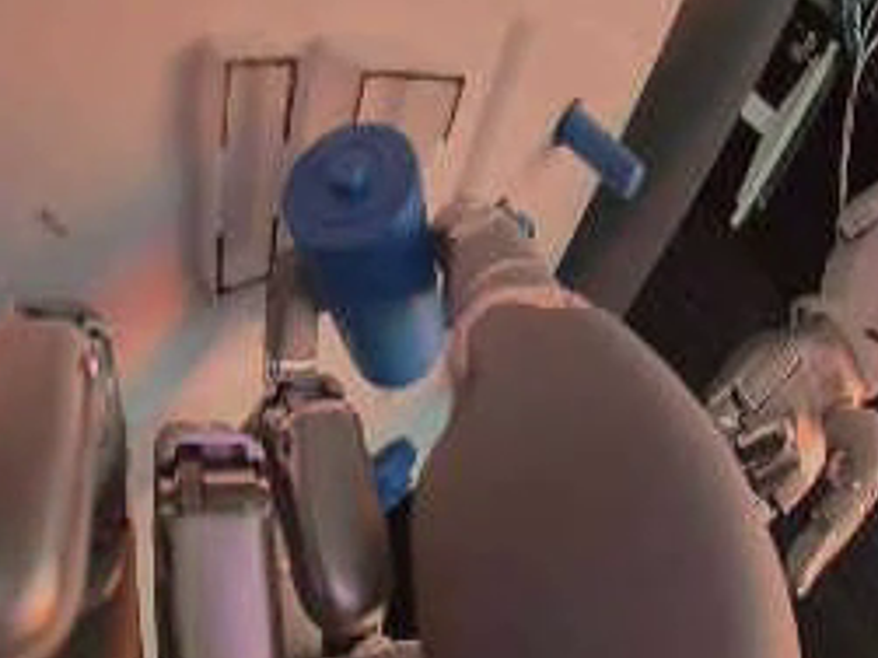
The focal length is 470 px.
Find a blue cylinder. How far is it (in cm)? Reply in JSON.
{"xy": [617, 169], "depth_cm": 18.7}
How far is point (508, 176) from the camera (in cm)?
21.0
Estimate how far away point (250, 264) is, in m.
0.130
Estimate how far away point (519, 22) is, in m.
0.155
